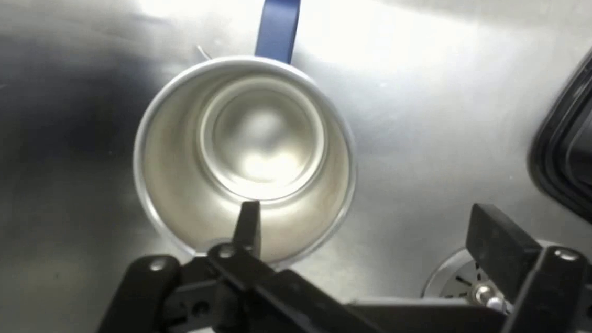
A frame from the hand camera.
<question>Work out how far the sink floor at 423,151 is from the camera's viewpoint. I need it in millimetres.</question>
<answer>about 246 millimetres</answer>
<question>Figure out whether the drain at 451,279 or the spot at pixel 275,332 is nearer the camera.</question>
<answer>the spot at pixel 275,332</answer>
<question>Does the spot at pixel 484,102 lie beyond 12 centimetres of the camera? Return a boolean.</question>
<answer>true</answer>
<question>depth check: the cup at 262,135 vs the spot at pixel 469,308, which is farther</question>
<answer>the cup at 262,135</answer>
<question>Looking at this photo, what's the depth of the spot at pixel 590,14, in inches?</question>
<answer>about 8.7 inches</answer>
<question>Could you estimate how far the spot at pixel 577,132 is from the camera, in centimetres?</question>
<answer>about 22.6 centimetres</answer>
